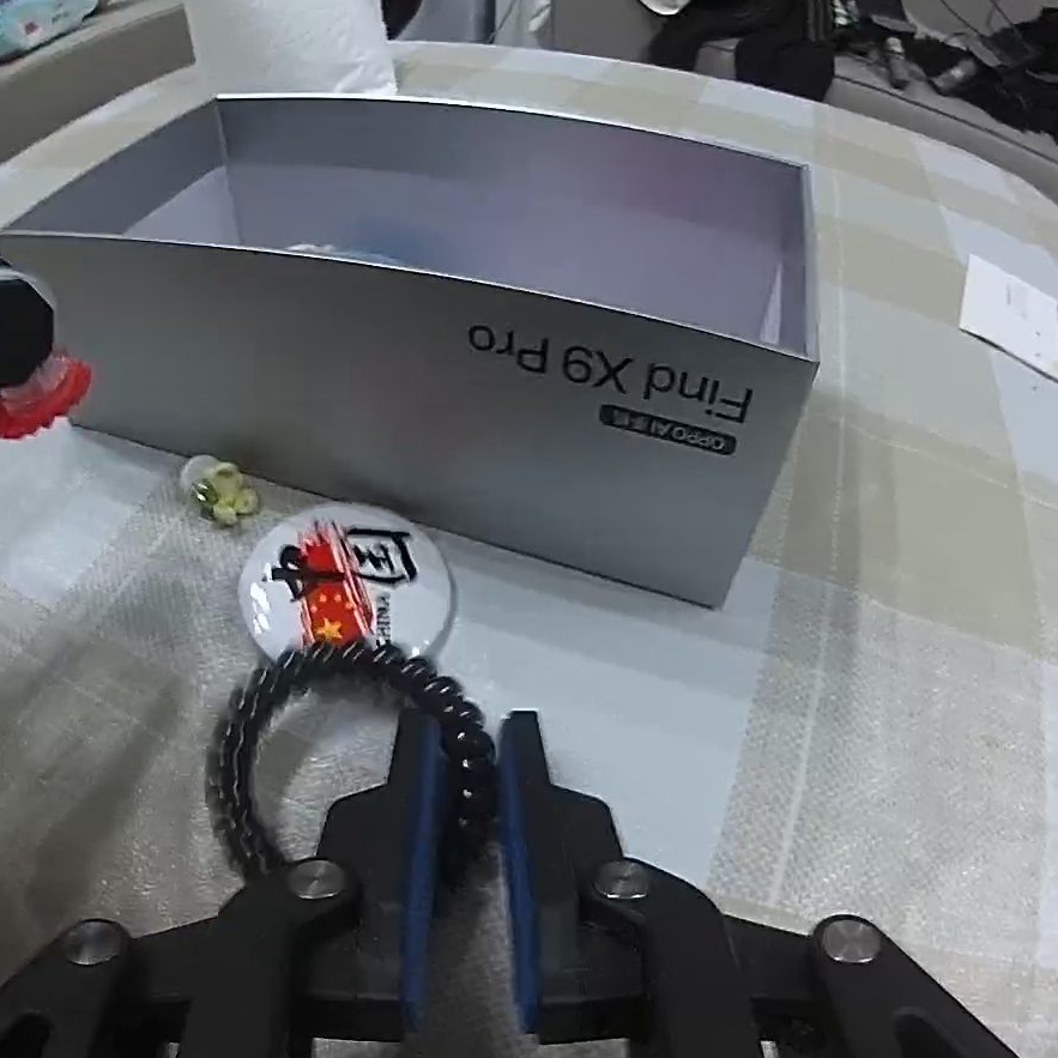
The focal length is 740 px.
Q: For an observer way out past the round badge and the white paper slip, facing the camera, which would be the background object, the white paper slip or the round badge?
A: the round badge
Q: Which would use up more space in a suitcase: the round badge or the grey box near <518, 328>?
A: the grey box
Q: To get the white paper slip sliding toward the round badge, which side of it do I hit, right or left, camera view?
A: right
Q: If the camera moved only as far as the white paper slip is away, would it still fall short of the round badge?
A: no
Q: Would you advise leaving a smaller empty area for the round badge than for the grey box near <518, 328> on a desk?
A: yes
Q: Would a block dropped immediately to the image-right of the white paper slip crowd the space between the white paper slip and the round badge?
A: no
